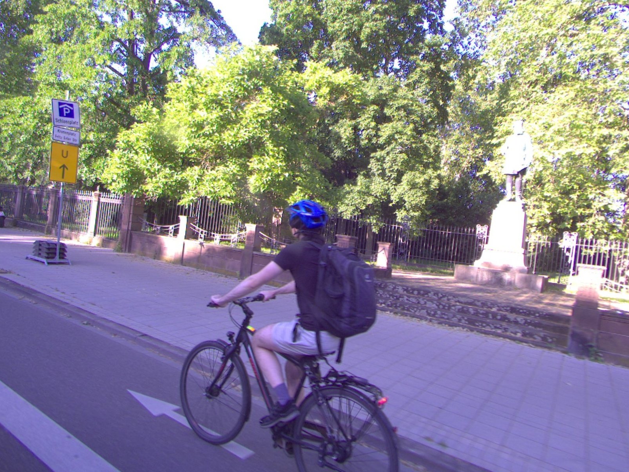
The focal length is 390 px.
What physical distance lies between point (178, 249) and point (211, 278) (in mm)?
2741

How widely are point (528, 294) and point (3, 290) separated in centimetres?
1240

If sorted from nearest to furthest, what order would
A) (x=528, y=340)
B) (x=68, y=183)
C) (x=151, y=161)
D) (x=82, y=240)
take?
(x=528, y=340)
(x=68, y=183)
(x=151, y=161)
(x=82, y=240)

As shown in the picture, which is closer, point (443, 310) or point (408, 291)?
point (443, 310)

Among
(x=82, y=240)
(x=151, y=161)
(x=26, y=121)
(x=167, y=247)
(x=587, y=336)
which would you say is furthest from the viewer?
(x=26, y=121)

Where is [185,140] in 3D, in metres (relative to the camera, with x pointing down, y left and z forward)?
(-2.61, 3.64, 11.39)

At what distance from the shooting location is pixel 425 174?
23.4 m

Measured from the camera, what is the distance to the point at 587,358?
6000 millimetres

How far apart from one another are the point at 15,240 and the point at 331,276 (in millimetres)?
16957

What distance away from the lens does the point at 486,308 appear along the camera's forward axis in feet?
26.3

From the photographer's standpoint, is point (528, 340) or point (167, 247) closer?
point (528, 340)

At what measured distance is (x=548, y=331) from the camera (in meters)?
7.01

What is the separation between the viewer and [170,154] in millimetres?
12182

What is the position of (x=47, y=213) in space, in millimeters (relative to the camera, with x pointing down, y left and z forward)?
(-967, 12010, 18433)

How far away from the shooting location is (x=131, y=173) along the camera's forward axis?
1196 centimetres

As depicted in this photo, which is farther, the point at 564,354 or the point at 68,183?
the point at 68,183

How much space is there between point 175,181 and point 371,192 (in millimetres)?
14596

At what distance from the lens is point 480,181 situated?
6942cm

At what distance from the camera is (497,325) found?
7.18 metres

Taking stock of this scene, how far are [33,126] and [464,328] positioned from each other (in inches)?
722

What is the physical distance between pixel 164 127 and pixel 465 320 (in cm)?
968

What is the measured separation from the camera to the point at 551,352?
622 centimetres

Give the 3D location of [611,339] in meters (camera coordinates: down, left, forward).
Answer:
(1.60, -4.80, 5.90)
